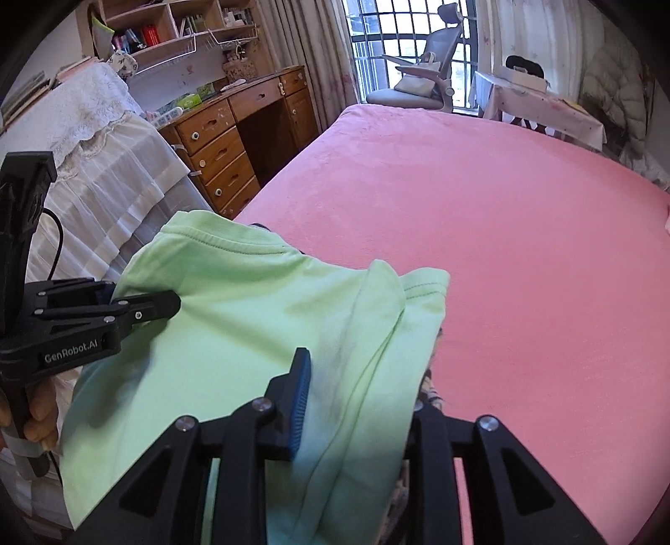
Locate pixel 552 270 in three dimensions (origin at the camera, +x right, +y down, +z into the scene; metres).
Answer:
(0.330, -0.025, 0.288)

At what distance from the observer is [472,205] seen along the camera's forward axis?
389mm

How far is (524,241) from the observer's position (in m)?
0.327

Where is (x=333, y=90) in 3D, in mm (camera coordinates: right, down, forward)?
(-23, -1439, 1483)

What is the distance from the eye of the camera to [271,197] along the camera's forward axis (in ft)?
1.574

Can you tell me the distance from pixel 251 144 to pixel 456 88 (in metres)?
1.575

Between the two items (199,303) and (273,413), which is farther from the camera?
(199,303)

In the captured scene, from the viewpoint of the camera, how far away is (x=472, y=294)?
29.2 cm

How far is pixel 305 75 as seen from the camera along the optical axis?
1.383 meters

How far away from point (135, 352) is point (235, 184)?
121.0 cm

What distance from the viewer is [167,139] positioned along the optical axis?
759 millimetres

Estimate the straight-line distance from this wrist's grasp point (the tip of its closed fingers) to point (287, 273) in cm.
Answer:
7.4

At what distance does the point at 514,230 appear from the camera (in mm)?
343

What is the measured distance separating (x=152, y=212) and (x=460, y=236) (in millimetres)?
883

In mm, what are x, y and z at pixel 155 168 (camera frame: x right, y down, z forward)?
(-601, -390, 622)

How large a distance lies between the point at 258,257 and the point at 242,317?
0.149 feet

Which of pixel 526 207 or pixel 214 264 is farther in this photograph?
pixel 526 207

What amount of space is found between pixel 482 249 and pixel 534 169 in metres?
0.387

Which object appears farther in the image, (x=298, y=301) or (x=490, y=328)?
(x=490, y=328)

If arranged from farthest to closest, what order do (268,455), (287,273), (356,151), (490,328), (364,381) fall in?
(356,151), (490,328), (287,273), (364,381), (268,455)

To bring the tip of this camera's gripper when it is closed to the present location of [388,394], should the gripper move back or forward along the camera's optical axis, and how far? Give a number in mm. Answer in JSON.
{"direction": "back", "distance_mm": 48}

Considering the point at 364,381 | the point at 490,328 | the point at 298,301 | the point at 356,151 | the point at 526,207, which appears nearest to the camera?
the point at 364,381

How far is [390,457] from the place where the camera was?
0.220 ft

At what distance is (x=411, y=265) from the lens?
1.088 feet

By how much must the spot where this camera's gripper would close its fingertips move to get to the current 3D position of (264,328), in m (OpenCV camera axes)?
(-0.043, -0.012, 0.015)

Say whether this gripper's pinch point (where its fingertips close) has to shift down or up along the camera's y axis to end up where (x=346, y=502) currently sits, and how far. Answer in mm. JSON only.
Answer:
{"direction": "down", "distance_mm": 43}

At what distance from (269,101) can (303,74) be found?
51.4 cm
